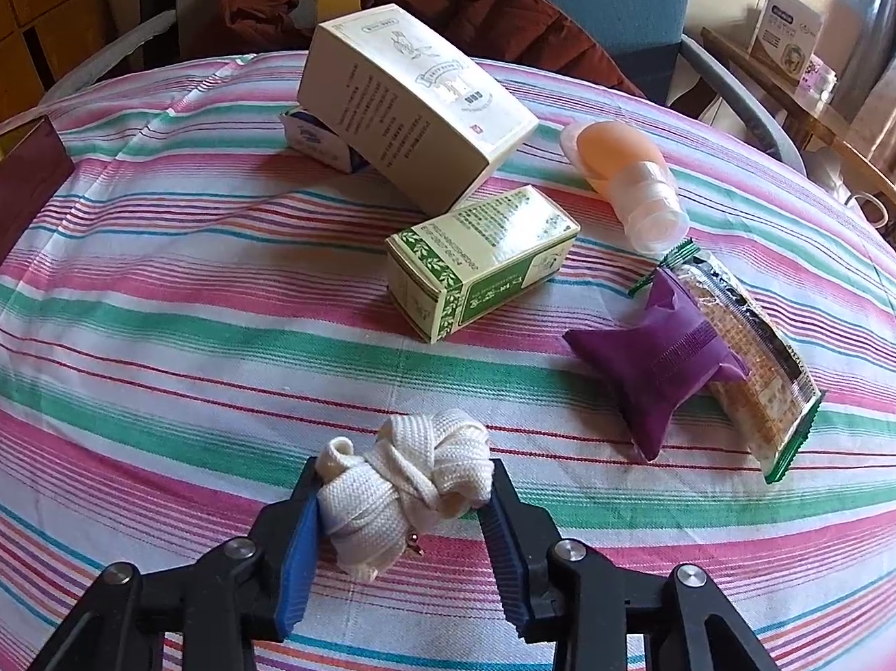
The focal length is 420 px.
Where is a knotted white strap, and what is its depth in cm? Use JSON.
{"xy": [426, 468], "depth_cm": 10.3}
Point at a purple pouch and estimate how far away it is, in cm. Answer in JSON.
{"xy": [654, 363], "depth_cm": 12.3}
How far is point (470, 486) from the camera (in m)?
0.101
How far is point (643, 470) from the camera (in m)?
0.128
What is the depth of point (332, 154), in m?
0.194
